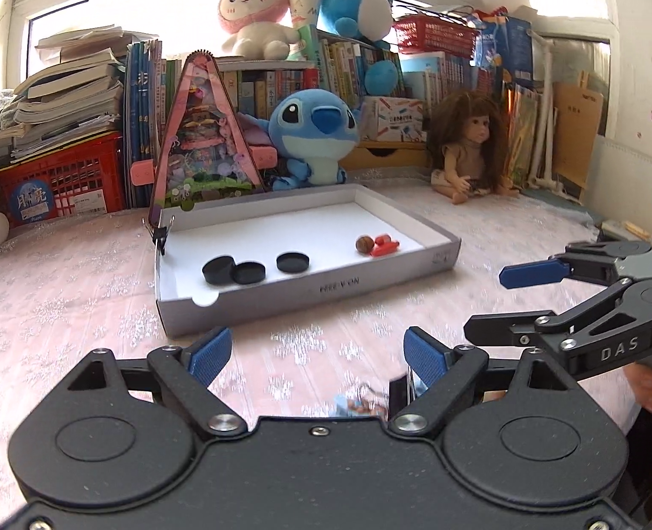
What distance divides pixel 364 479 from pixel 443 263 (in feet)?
1.01

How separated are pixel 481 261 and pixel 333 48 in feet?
1.71

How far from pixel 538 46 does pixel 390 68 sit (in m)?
0.56

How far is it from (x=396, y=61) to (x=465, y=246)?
490 mm

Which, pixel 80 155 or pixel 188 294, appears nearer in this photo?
pixel 188 294

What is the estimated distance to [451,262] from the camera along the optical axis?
336 mm

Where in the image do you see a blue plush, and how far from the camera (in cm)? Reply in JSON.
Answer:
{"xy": [318, 135], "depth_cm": 45.2}

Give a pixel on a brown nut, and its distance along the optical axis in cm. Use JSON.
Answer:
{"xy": [364, 244], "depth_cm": 35.5}

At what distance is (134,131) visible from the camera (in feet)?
1.41

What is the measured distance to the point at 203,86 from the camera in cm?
36.0

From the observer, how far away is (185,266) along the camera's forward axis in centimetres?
31.7

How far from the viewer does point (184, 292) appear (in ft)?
0.91

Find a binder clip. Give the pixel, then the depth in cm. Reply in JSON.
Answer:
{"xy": [160, 233], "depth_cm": 31.1}

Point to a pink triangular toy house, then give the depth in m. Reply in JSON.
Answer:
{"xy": [203, 135], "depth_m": 0.405}

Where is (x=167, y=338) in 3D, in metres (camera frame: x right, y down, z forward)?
(-0.124, 0.059, 0.225)

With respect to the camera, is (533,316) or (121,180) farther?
(121,180)

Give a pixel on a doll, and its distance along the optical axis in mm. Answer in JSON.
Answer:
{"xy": [471, 156], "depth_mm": 591}

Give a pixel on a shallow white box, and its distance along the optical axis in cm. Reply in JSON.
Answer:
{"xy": [313, 290], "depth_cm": 26.4}

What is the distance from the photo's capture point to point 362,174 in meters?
0.61

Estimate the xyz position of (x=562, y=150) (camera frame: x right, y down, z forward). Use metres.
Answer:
(0.701, -0.328, 0.700)

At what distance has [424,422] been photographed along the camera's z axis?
0.199 ft

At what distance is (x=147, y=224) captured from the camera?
41.5 centimetres

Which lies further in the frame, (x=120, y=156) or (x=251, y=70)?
(x=251, y=70)
